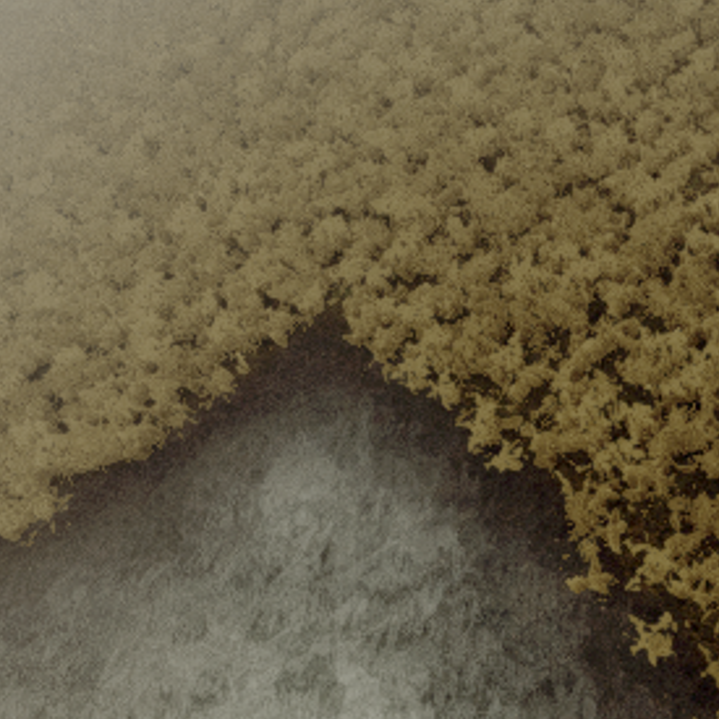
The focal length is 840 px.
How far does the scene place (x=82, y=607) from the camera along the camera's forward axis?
11.8 meters

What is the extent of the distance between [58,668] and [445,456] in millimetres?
5244

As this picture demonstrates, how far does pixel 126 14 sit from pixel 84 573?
1524 centimetres

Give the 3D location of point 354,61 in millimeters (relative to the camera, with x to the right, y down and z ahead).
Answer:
(-49, -5942, 16265)

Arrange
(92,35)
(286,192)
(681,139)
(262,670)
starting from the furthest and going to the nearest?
(92,35)
(286,192)
(681,139)
(262,670)

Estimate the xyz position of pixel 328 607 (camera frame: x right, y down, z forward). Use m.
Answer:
(-0.23, 2.68, 10.02)

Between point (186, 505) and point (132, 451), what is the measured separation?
1243 millimetres

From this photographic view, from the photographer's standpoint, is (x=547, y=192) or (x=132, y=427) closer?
(x=547, y=192)

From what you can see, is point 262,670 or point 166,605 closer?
point 262,670

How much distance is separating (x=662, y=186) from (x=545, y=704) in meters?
6.19

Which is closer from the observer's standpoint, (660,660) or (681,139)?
(660,660)

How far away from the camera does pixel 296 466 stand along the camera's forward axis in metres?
11.4

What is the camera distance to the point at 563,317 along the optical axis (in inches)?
400

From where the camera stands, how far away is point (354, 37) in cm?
1636

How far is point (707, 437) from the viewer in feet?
27.1

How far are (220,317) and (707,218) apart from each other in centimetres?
708

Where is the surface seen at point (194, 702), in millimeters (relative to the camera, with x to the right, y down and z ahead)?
(-1634, 3628, 10264)

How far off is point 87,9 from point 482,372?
19992 millimetres

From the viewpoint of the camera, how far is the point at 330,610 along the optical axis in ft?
32.8

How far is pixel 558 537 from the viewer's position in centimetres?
891

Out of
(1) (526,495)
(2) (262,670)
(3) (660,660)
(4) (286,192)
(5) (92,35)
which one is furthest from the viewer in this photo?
(5) (92,35)

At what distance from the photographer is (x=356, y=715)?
9192 millimetres

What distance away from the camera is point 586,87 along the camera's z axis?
12528 millimetres
